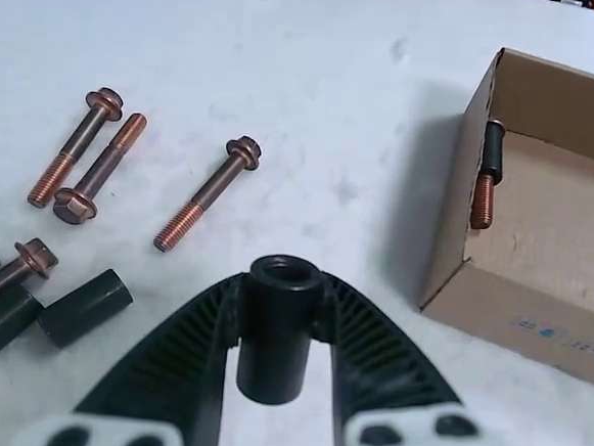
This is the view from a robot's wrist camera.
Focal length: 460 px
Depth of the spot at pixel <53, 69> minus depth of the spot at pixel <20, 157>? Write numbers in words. thirty-nine millimetres
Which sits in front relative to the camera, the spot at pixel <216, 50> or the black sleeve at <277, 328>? the black sleeve at <277, 328>
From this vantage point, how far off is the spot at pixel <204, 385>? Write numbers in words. ninety millimetres
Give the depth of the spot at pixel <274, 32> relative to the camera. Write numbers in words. three hundred thirty-five millimetres
